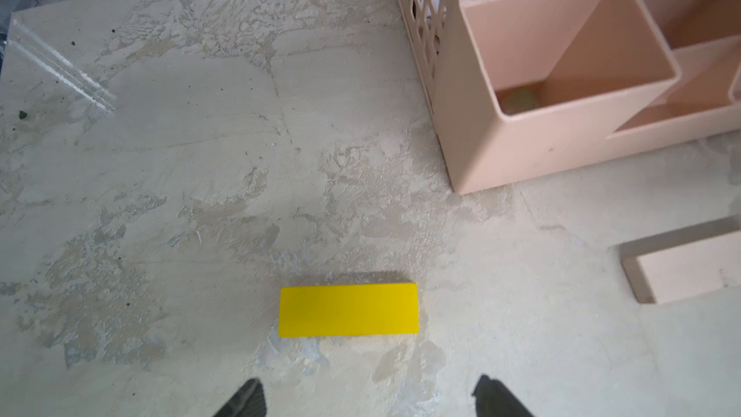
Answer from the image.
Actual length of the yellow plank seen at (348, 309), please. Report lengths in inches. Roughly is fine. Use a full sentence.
The overall length of the yellow plank seen at (348, 309) works out to 4 in.
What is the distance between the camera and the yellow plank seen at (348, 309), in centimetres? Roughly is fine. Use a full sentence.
The camera sees the yellow plank seen at (348, 309) at a depth of 19 cm.
